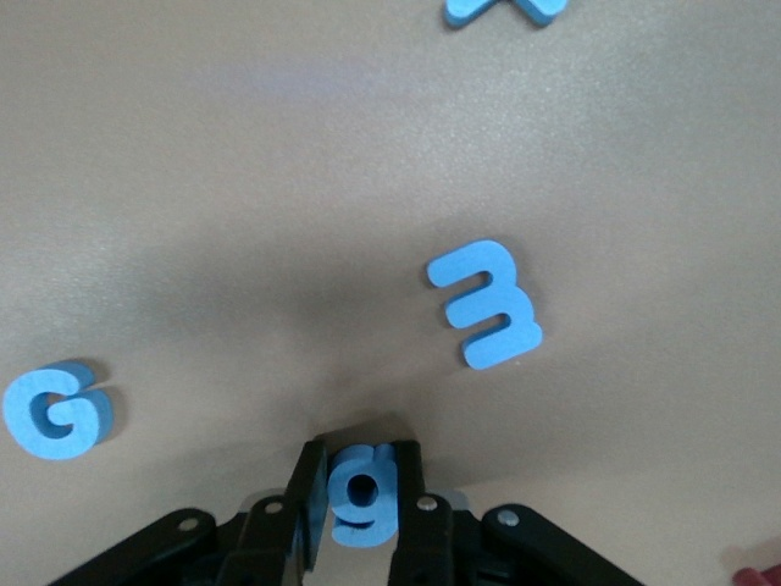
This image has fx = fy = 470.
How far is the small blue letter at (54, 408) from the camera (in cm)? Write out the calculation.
Physical size ~ 3.1 cm
Edges: (31, 371), (82, 452)
Size in pixels = sqrt((82 - 31)**2 + (452 - 371)**2) = 96 px
Distance from the camera = focal length * physical size / size in pixels = 470 * 3.1 / 96 = 15.2 cm
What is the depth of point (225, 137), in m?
0.137
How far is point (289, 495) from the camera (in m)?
0.125
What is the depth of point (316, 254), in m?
0.143
